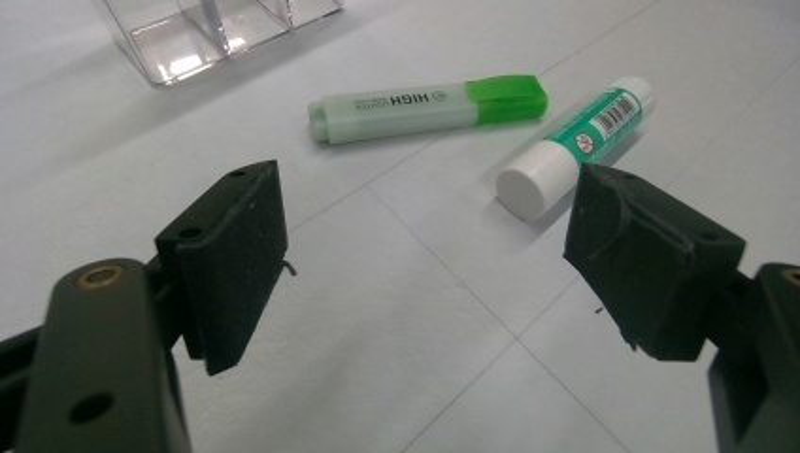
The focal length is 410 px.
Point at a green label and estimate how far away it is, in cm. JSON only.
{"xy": [593, 133], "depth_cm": 18.0}
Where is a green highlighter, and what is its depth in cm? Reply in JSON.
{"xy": [353, 117], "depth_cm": 19.2}
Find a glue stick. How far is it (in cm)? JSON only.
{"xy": [536, 178], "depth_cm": 16.5}
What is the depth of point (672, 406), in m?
0.144
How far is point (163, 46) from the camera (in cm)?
23.1
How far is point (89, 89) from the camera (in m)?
0.210
